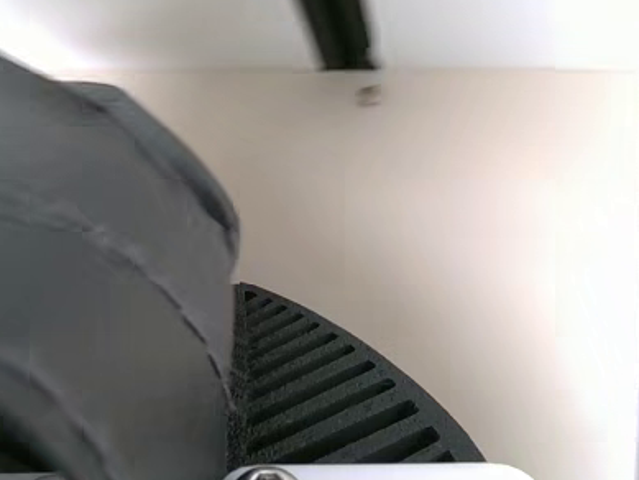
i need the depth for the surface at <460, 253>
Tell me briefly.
384 mm.

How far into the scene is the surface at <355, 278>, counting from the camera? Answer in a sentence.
It's 392 mm away.

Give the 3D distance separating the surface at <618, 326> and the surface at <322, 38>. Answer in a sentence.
That's roughly 234 mm.

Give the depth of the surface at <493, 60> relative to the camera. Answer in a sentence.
The camera is 402 mm from the surface at <493, 60>.

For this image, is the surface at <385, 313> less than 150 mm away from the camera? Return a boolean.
false

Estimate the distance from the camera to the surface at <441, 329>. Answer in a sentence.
I'd estimate 373 mm.

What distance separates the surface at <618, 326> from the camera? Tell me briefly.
Depth: 356 mm.

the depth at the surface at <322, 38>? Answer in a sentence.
It's about 403 mm away.

